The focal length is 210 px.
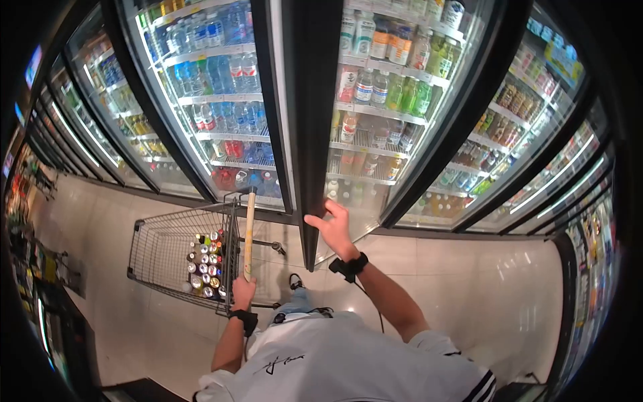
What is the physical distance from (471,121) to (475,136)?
13.55 inches

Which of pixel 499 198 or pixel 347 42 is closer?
pixel 347 42

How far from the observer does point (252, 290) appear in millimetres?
574

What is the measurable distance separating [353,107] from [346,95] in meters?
0.062

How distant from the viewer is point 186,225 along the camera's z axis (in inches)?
37.83

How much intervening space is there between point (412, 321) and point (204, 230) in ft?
3.560

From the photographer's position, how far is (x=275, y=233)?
1618 mm

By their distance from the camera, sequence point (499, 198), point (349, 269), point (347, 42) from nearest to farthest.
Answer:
point (349, 269) → point (347, 42) → point (499, 198)

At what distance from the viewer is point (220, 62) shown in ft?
2.212

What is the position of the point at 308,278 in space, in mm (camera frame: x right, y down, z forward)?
(-51, 638, 1478)

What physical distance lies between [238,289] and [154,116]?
84.5cm

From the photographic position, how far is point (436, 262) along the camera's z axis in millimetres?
1473

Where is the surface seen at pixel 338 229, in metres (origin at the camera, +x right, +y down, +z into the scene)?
(0.047, 0.072, 0.413)

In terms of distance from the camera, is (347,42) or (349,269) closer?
(349,269)

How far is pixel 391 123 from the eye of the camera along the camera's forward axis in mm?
941

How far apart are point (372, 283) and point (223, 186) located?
1.228m

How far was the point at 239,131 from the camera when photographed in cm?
104.5

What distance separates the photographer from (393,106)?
0.780 metres

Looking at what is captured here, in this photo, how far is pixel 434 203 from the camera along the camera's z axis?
132.1cm

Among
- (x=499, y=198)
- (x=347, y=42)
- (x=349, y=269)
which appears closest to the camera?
(x=349, y=269)

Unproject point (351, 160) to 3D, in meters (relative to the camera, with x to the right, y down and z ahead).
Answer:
(0.208, -0.192, 1.149)

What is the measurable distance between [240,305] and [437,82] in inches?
42.03
